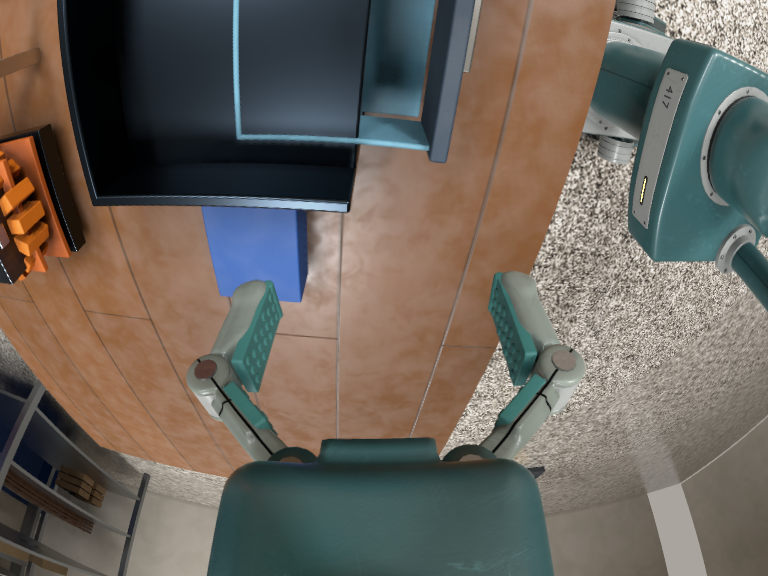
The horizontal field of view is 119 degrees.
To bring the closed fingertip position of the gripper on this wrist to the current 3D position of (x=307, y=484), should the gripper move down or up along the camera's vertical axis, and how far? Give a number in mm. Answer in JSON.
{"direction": "down", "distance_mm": 31}

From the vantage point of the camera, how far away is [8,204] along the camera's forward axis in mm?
223

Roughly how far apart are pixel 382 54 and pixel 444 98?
0.331ft

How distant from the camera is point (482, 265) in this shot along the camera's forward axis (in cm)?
40.4

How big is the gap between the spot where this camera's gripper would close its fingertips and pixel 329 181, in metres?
0.110

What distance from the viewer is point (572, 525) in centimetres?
434.7

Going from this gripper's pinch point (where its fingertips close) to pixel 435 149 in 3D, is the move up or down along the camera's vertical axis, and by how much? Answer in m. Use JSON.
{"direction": "up", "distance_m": 0.083}

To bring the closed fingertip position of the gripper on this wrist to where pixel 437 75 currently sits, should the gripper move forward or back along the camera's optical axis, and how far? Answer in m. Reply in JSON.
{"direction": "forward", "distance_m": 0.074}

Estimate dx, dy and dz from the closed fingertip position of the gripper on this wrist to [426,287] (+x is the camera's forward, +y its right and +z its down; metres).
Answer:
(0.305, 0.049, -0.002)

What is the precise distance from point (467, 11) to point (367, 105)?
134 millimetres

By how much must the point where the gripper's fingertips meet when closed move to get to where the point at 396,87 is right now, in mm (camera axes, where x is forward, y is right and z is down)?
(143, 10, -160)

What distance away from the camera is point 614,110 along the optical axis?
495 mm

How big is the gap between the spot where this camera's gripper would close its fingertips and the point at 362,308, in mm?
329

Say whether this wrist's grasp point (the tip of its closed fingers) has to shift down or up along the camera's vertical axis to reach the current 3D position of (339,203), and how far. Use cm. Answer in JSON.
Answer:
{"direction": "up", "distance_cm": 4.5}

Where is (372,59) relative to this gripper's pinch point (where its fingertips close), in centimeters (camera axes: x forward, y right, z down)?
(12.7, -0.9, -17.7)

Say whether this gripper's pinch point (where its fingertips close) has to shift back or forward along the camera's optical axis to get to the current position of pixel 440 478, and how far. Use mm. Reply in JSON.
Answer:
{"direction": "back", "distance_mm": 66}

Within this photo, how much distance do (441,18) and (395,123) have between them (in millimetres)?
82

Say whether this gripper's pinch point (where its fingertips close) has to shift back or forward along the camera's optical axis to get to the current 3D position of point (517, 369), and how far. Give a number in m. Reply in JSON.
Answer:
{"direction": "back", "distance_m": 0.026}

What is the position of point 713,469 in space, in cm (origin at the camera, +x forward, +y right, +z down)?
(422.2, 597.4, 329.1)

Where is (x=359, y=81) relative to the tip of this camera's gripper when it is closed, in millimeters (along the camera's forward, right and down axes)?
(67, -14, -118)
